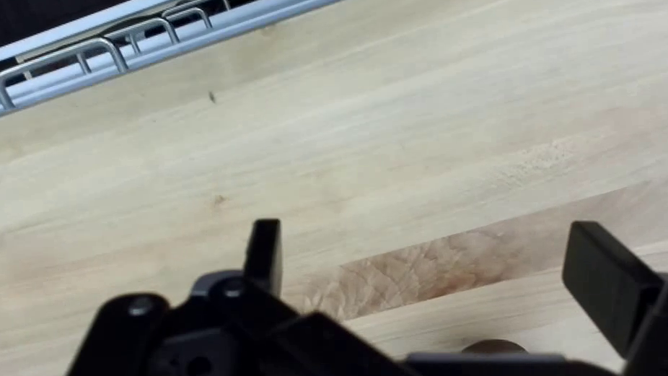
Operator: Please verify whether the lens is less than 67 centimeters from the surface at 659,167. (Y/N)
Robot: Y
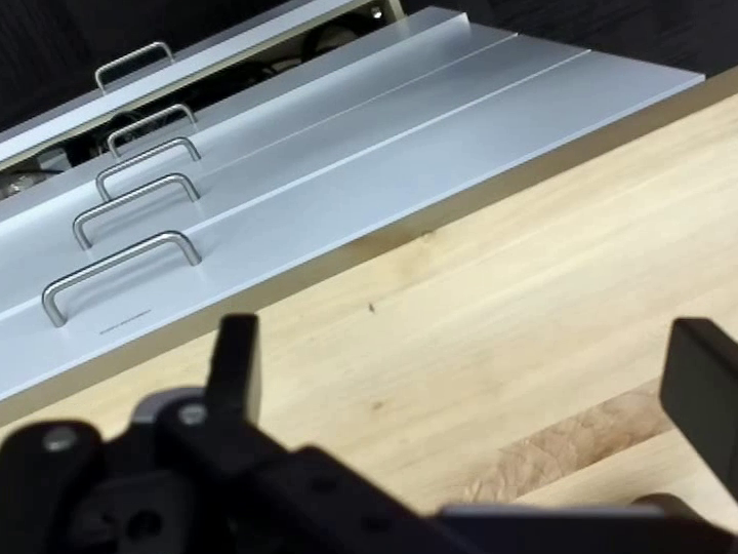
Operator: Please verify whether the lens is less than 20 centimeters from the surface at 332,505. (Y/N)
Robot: Y
